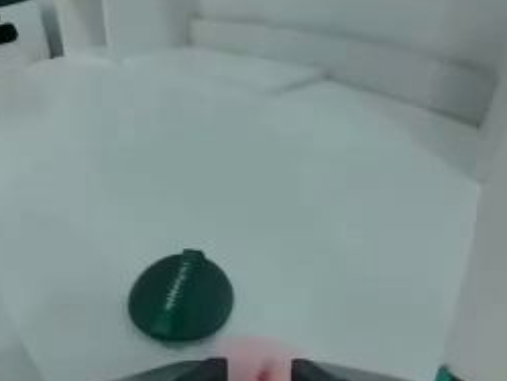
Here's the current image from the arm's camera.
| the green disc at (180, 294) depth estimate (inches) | 5.9 |
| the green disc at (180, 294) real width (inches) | 2.1 |
